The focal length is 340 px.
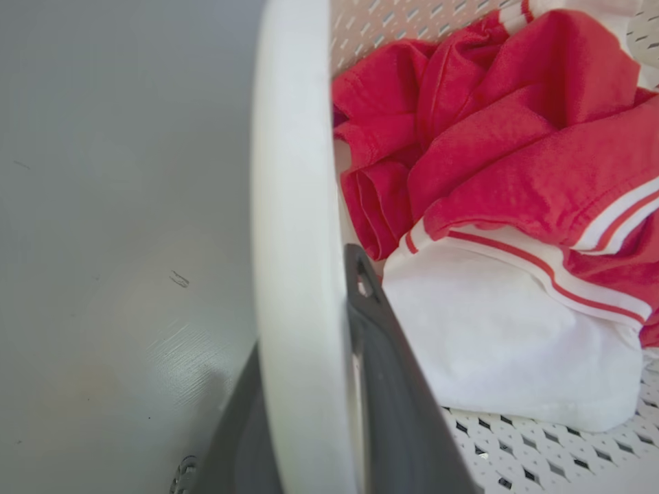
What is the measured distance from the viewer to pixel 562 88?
16.0cm

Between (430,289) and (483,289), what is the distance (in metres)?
0.03

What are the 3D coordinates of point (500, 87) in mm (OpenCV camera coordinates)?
(90, -84, 175)

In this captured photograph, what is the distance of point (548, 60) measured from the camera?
0.538 feet

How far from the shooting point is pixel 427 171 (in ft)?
0.58

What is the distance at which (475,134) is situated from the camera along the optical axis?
0.17m

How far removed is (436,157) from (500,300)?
0.267ft

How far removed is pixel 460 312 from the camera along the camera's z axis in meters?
0.18

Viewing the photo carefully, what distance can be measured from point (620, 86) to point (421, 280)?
13.6 centimetres

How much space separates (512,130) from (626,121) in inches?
1.92

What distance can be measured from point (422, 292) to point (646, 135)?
0.13 metres

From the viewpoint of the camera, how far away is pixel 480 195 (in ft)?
0.52

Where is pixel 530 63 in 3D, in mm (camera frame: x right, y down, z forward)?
(103, -94, 168)

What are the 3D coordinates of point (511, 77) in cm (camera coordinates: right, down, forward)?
(9.5, -8.9, 17.2)

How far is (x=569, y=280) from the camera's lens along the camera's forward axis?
0.554 ft

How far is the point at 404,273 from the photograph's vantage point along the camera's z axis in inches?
7.14

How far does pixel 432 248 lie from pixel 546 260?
0.05m

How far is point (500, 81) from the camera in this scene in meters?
0.17
